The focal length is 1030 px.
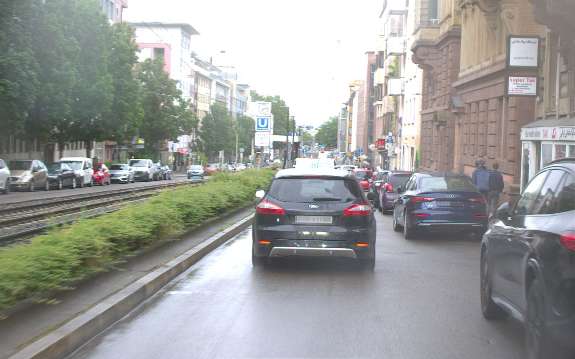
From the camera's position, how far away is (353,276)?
1383cm

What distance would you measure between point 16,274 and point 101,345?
885 millimetres

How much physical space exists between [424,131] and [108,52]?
21.0 meters

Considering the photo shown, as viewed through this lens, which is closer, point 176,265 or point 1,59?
point 176,265

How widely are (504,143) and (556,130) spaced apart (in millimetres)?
9707

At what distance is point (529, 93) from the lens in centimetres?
2657

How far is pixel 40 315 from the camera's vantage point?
8.36m

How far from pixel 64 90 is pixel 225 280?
48119 mm

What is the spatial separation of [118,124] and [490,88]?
134 feet

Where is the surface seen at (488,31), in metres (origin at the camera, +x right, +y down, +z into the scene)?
(7.52, -5.31, 37.95)

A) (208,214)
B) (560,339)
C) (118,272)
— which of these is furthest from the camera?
(208,214)

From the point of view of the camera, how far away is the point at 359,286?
41.3 feet

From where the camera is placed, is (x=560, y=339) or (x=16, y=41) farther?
(x=16, y=41)

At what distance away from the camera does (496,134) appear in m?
36.0

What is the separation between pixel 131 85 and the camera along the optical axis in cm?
7218

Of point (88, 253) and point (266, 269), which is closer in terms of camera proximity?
point (88, 253)

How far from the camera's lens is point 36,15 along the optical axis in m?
52.4

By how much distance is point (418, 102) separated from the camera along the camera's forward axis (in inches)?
2720

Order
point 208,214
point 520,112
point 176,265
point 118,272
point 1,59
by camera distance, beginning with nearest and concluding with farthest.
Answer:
point 118,272
point 176,265
point 208,214
point 520,112
point 1,59

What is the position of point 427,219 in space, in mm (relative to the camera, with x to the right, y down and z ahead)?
(2939, 906, 21273)

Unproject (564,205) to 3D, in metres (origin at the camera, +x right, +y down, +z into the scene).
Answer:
(2.13, 0.23, 7.81)

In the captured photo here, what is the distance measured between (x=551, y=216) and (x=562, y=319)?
1100 millimetres

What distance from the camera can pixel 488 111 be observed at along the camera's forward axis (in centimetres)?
3824
